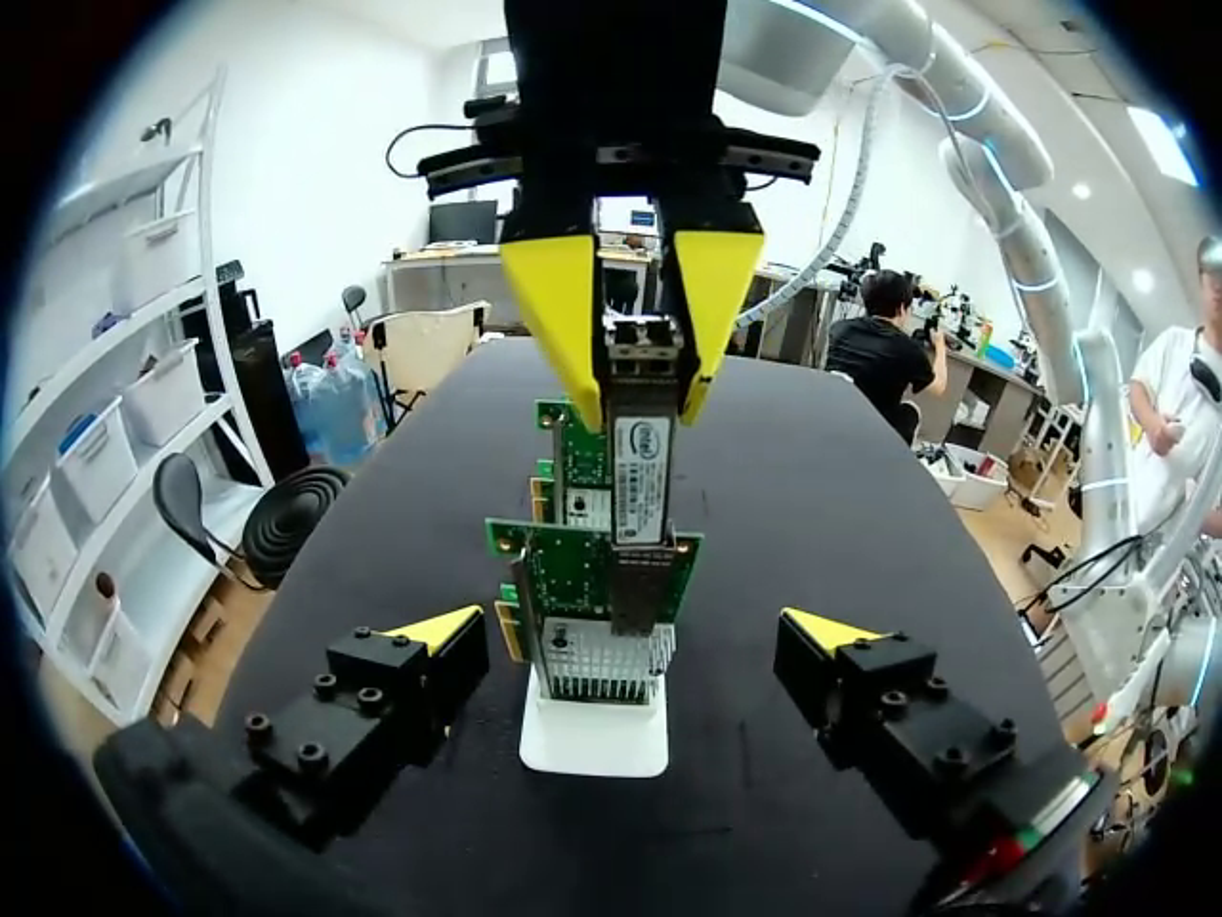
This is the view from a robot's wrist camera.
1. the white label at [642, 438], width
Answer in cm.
Just about 1.1 cm.
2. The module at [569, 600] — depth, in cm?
Roughly 13.5 cm.
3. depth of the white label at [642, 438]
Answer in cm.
It's roughly 8.2 cm from the lens.
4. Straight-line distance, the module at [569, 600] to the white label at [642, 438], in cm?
Roughly 7.8 cm in a straight line.
